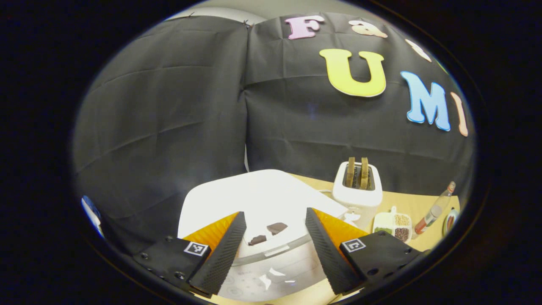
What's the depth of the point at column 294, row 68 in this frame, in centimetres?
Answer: Around 49.3 centimetres
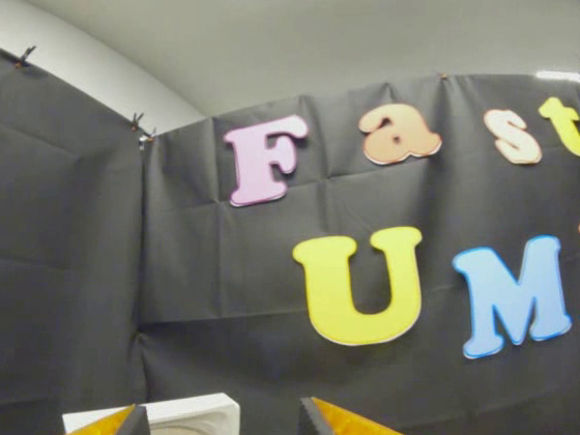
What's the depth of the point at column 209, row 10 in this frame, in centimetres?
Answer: Around 180.0 centimetres
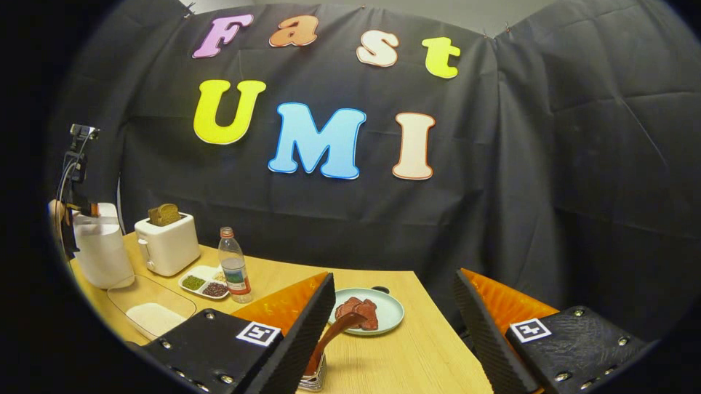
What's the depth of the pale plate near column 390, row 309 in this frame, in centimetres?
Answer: Around 50.9 centimetres
